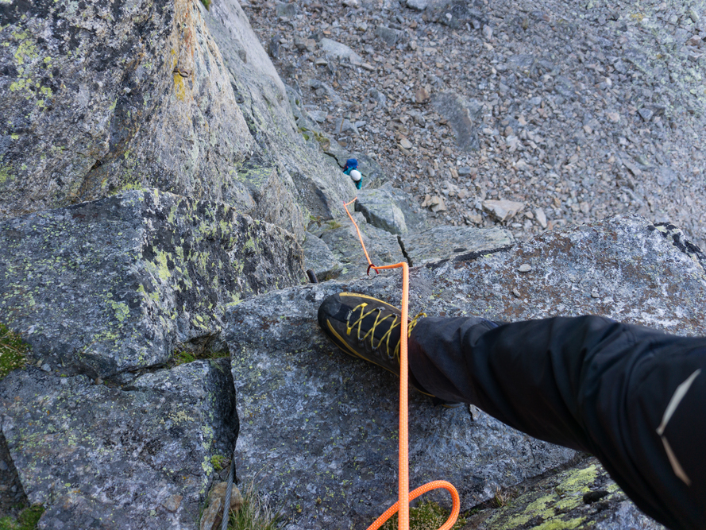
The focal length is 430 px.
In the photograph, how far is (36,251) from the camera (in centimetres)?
246

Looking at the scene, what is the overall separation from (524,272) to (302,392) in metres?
1.66

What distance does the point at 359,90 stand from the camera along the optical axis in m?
9.14

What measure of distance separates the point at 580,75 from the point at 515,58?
155cm

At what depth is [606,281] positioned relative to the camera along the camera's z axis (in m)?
2.94

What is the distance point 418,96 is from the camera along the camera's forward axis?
30.1ft

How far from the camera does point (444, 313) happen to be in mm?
2709

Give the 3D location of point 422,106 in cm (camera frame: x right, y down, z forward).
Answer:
(145, -334, 917)

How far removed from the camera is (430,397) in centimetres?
249

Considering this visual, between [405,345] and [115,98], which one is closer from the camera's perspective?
[405,345]

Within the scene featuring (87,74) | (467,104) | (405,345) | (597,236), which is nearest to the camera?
(405,345)

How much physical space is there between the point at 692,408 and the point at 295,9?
1045 cm

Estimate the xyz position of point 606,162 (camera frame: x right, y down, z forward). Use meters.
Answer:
(5.37, -2.17, 9.34)

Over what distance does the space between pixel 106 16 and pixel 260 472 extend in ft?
9.28

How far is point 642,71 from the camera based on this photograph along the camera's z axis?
1020 centimetres

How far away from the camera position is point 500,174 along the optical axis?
885 cm

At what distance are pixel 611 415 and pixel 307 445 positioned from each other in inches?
60.4

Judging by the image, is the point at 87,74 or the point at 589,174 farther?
the point at 589,174

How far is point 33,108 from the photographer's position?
2.43 meters

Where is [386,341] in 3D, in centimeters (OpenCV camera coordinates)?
(18, 41, 234)

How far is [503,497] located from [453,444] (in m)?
0.36

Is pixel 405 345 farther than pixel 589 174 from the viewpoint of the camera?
No

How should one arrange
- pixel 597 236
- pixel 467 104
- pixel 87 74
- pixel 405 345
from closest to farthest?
pixel 405 345, pixel 87 74, pixel 597 236, pixel 467 104
